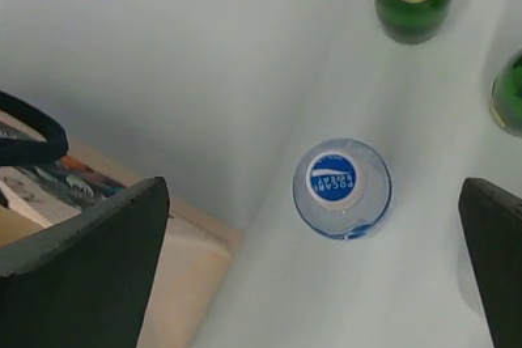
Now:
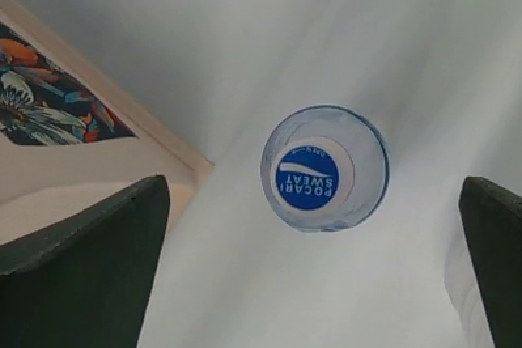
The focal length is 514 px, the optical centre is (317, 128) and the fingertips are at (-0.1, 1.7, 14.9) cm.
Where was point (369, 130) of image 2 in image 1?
[372, 151]
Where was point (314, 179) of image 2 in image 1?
[338, 177]
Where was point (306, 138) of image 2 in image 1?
[327, 151]
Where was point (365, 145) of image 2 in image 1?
[369, 158]
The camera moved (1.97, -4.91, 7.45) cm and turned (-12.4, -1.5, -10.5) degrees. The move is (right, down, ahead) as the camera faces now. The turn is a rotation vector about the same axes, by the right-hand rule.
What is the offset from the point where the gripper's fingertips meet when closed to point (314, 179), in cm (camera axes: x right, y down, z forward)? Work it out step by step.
Match in image 1: (338, 177)
Lens distortion: small
Corrected for the turn = (338, 177) rotated by (12.4, 1.5, 10.5) degrees = (352, 70)
Disparity in y = 70 - 179 = -109 px
Pixels from centre = 70 - 128 = -58 px
Depth = (focal length * move down - pixels from centre * move ahead) / disparity = (514 * (-4.91) - (-58) * 7.45) / (-109) = (-2523.74 - (-432.1)) / (-109) = -2091.64 / (-109) = 19.2 cm
Right of the camera = (x - centre x) * depth / focal length = (314 - 317) * 19.2 / 514 = -0.1 cm
Down from the camera = (y - centre y) * depth / focal length = (179 - 128) * 19.2 / 514 = 1.9 cm
Offset = (right, down, depth) - fingertips = (-0.1, 1.9, 19.2) - (-0.1, 1.7, 14.9) = (0.0, 0.2, 4.3) cm
If I closed now, would that point be between the fingertips? no
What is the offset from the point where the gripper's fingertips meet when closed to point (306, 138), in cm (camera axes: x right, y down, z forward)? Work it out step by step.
Match in image 1: (327, 151)
Lens distortion: small
Corrected for the turn = (327, 151) rotated by (12.4, 1.5, 10.5) degrees = (347, 42)
Disparity in y = 42 - 138 = -96 px
Pixels from centre = 42 - 128 = -86 px
Depth = (focal length * move down - pixels from centre * move ahead) / disparity = (514 * (-4.91) - (-86) * 7.45) / (-96) = (-2523.74 - (-640.7)) / (-96) = -1883.04 / (-96) = 19.6 cm
Right of the camera = (x - centre x) * depth / focal length = (306 - 317) * 19.6 / 514 = -0.4 cm
Down from the camera = (y - centre y) * depth / focal length = (138 - 128) * 19.6 / 514 = 0.4 cm
Offset = (right, down, depth) - fingertips = (-0.4, 0.4, 19.6) - (-0.1, 1.7, 14.9) = (-0.3, -1.3, 4.7) cm
If I closed now, would that point be between the fingertips? no
